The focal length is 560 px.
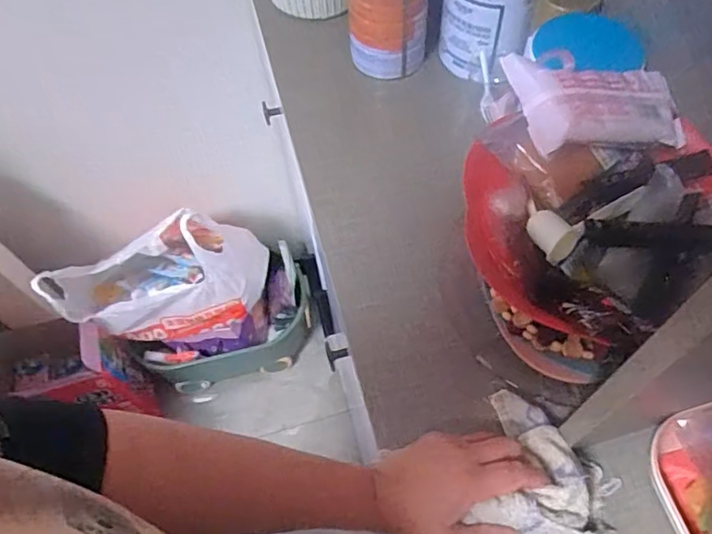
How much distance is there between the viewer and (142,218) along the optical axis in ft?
4.463

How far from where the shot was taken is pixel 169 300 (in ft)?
3.660

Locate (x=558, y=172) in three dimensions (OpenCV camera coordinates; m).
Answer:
(0.171, -0.079, 0.460)

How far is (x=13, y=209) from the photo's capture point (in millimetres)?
1217

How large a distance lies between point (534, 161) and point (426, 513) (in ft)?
0.964

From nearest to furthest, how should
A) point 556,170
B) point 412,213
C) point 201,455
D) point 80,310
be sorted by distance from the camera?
point 201,455, point 556,170, point 412,213, point 80,310

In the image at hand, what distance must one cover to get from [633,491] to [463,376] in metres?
0.172

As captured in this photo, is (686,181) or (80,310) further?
(80,310)

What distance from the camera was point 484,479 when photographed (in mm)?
415

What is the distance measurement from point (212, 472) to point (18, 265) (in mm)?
894

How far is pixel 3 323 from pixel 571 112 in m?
1.164

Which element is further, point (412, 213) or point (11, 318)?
point (11, 318)

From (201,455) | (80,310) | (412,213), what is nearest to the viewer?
(201,455)

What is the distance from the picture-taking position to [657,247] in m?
0.416

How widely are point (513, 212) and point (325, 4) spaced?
1.593ft

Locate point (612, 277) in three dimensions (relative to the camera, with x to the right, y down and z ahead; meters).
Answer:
(0.199, 0.009, 0.422)

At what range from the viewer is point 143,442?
39.9cm

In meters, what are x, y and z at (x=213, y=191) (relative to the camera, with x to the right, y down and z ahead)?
(-0.333, -0.178, 1.331)

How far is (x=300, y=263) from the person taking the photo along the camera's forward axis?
148.4 cm

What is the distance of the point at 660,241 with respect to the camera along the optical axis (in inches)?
16.42

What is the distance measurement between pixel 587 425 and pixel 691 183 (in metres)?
0.223

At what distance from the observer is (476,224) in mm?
493

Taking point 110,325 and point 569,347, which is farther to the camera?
point 110,325
